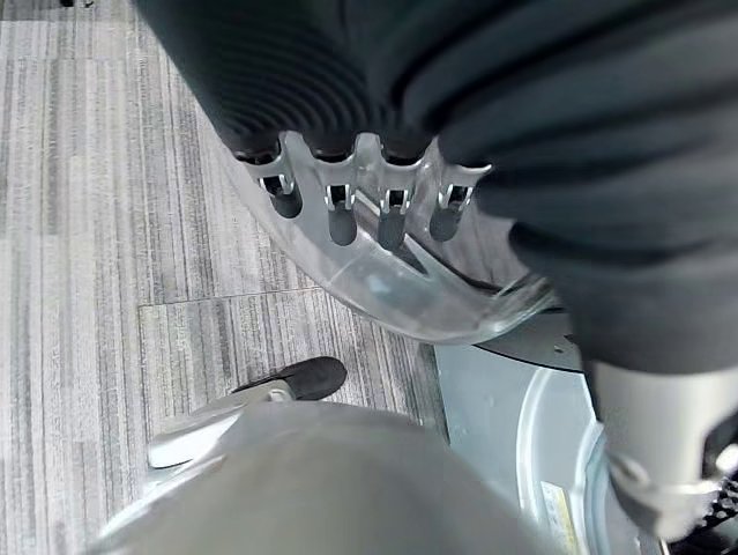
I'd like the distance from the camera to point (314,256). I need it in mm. Approximately 208 mm.
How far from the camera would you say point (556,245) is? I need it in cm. It's 6.0 cm away.
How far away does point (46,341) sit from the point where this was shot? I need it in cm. Somewhere near 51.6 cm.
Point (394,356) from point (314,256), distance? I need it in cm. It's about 43.3 cm.
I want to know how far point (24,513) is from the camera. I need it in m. It's about 0.462 m away.
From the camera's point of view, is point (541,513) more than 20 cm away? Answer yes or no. yes
